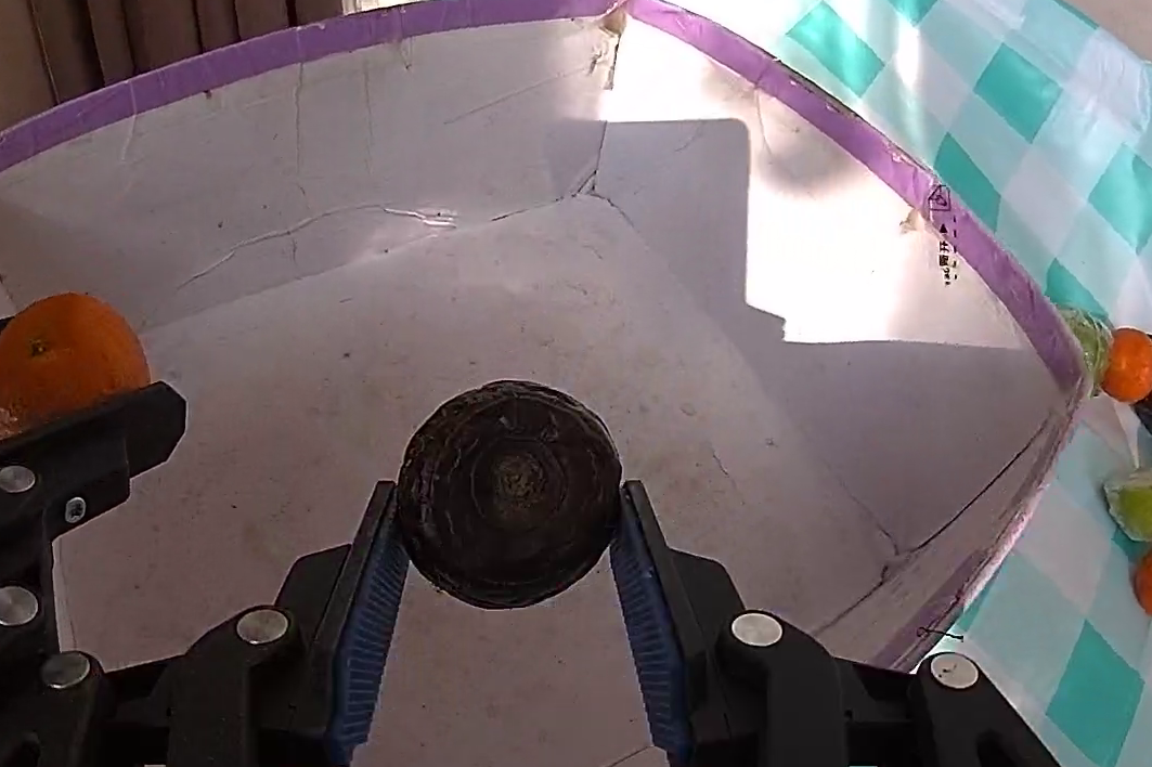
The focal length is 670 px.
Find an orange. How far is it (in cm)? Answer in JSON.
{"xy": [67, 350], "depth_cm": 11.5}
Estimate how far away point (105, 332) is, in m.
0.12
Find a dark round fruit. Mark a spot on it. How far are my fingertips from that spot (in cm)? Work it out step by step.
Where the fingertips would meet: pixel (514, 521), depth: about 12.9 cm
Dark round fruit: pixel (506, 488), depth: about 11.0 cm
Forward = object depth - fingertip depth = 11.0 - 12.9 = -1.9 cm
Right of the fingertips: about -0.1 cm
Down from the fingertips: about -1.1 cm
Total distance = sqrt(forward^2 + right^2 + down^2) = sqrt((-1.9)^2 + (-0.1)^2 + (-1.1)^2) = 2.2 cm
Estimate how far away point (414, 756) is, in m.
0.17
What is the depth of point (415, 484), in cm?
11.0
